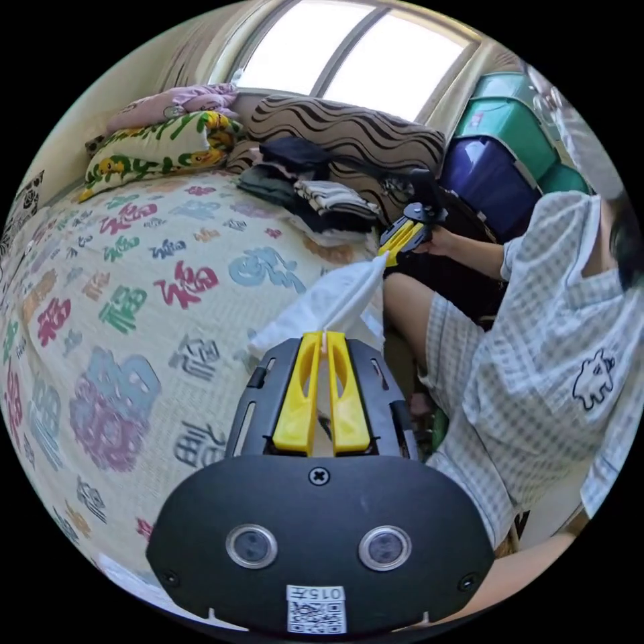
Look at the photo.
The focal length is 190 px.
Input: Quick one: depth of the spot at pixel <252, 212>? Answer in millimetres.
Output: 593 millimeters
Input: Say the depth of the spot at pixel <478, 219>. Answer in millimetres.
Output: 582 millimeters
Input: the spot at pixel <454, 396> or the spot at pixel <363, 178> nearer to camera
Output: The spot at pixel <454, 396>
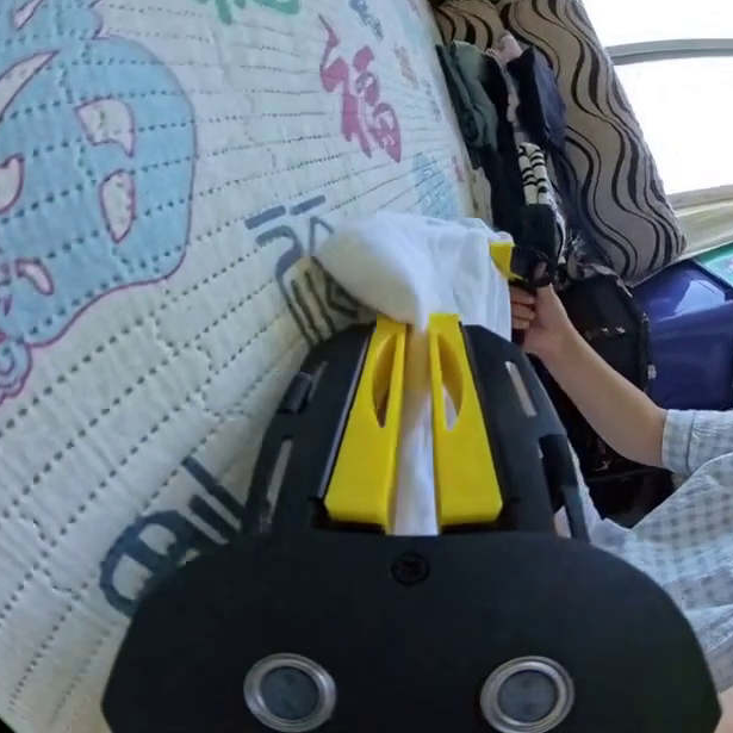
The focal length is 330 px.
Input: Quick one: depth of the spot at pixel <577, 94>? Answer in millimetres.
Output: 720 millimeters
Input: Say the depth of the spot at pixel <215, 433>. Answer in millimetres.
Output: 120 millimeters
Input: the spot at pixel <675, 131> or the spot at pixel <392, 53> nearer to camera
Output: The spot at pixel <392, 53>
